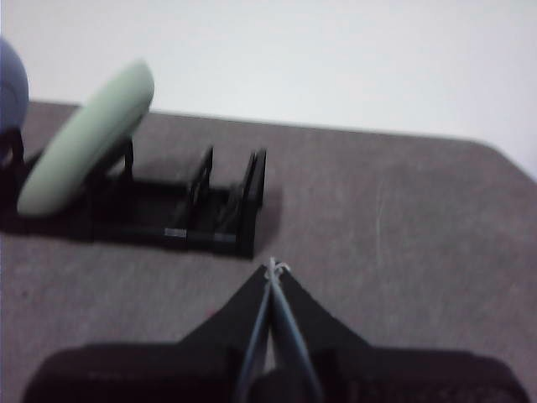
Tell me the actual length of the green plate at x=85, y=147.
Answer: 182 mm
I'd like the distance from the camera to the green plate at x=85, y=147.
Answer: 321 mm
